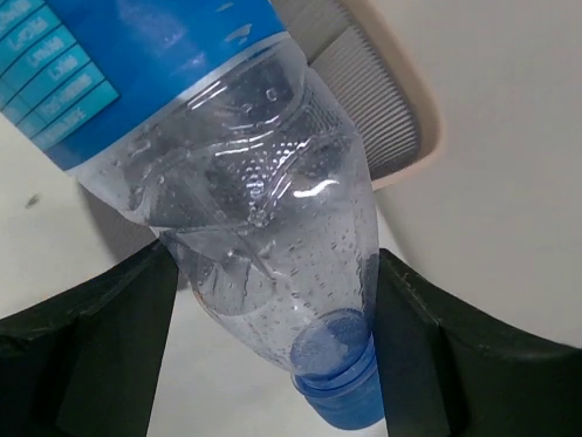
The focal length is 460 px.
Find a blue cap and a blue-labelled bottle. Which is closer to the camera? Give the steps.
Blue cap: pixel (346, 400), depth: about 14.0 cm
Blue-labelled bottle: pixel (128, 40), depth: about 8.2 cm
Compare the depths: 8.2 < 14.0
Answer: blue-labelled bottle
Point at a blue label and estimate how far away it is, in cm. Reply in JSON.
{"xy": [81, 21], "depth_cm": 8.0}
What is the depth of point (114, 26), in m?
0.081
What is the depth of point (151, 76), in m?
0.085
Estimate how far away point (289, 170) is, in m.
0.101
